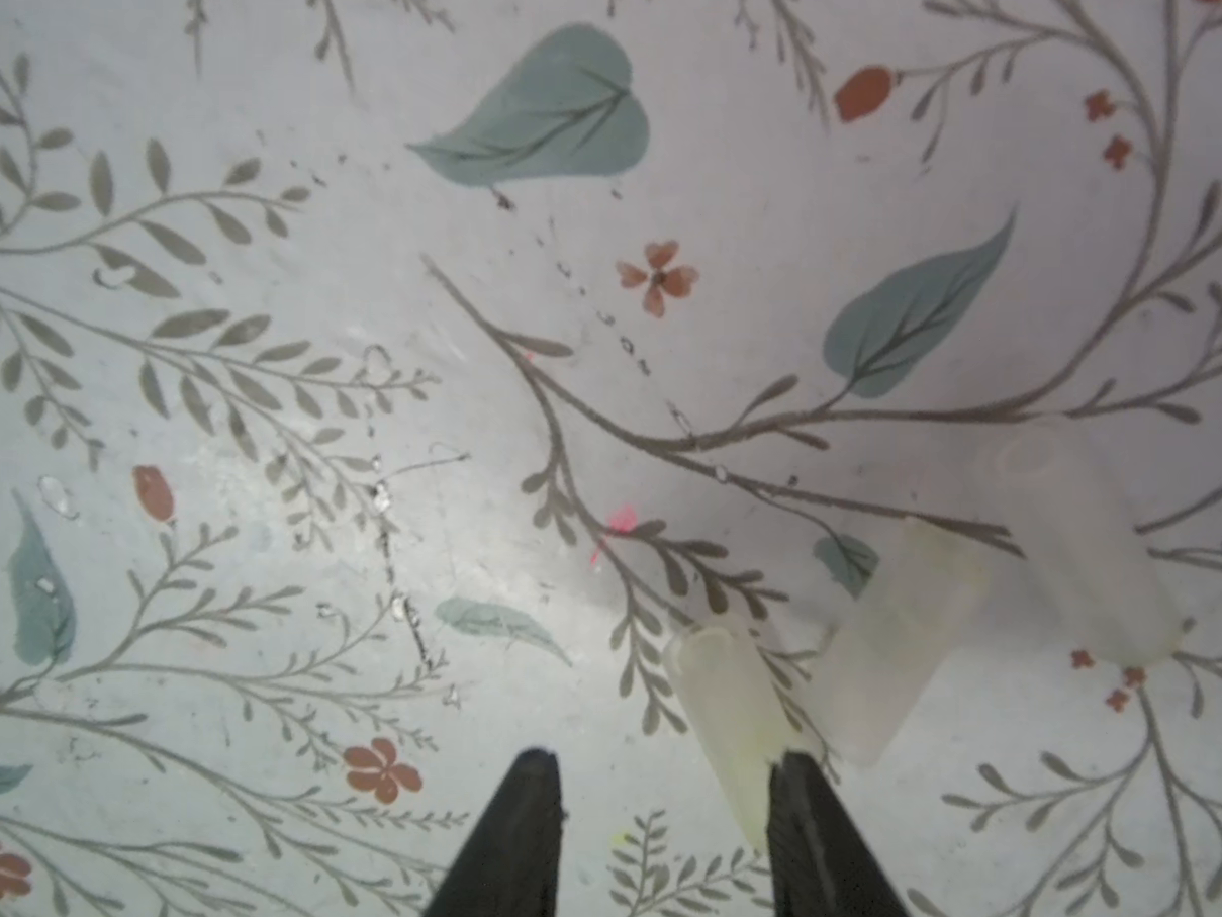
1. Tell me the width of one of the pen caps in the real world.
1.9 centimetres
2. How big is one of the pen caps along its longest side?
4.5 centimetres
3. From where this photo was taken, how far away is the pen caps?
12.1 centimetres
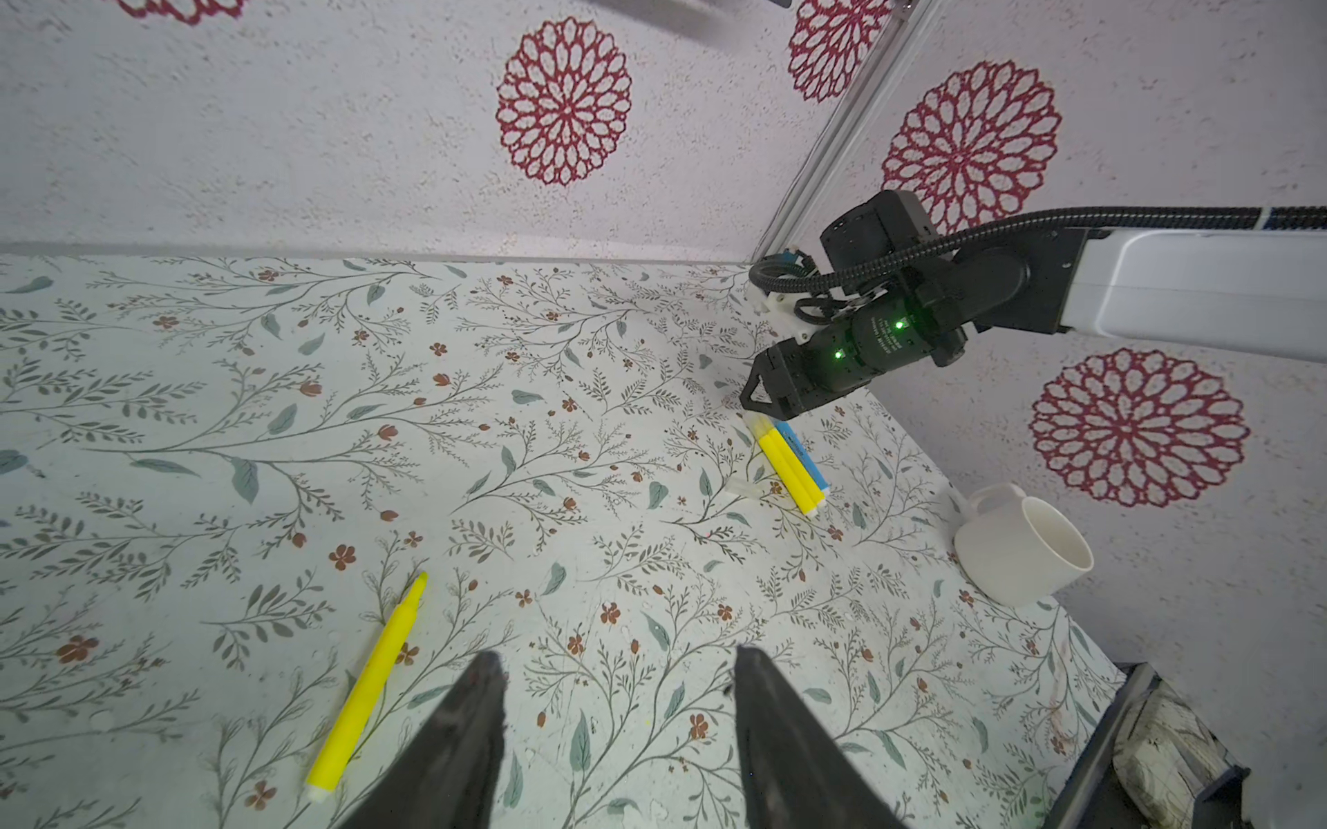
4. Tell me the width of the white mug in the real world.
12.7 centimetres
5. From where this photo was taken, how far away is the loose cap?
48.7 centimetres
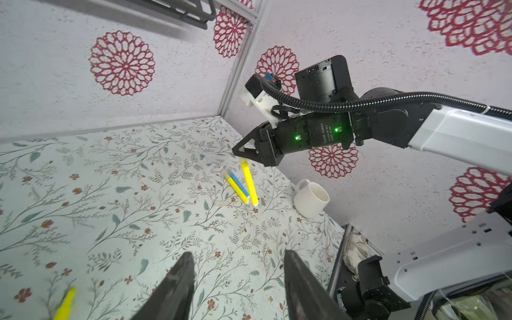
6. From where this photo was taken, how far away is the white mug?
59.5 centimetres
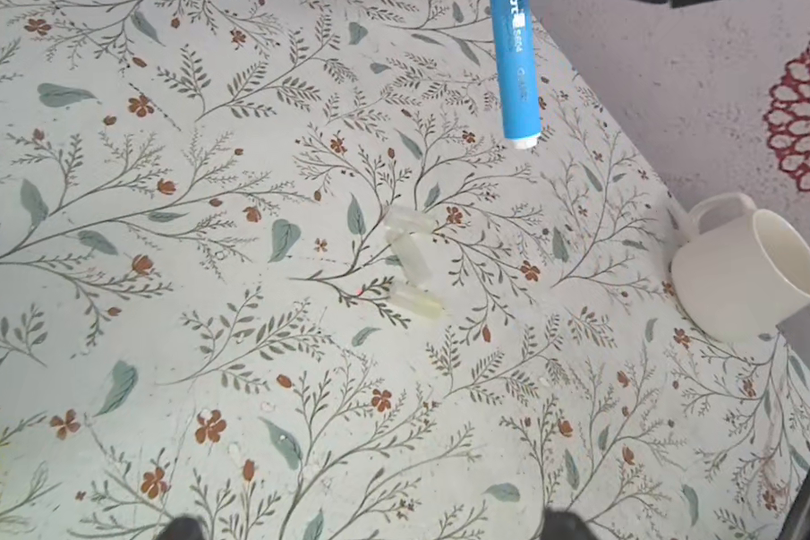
7. From where this photo was taken, how far away is the blue pen?
22.7 centimetres
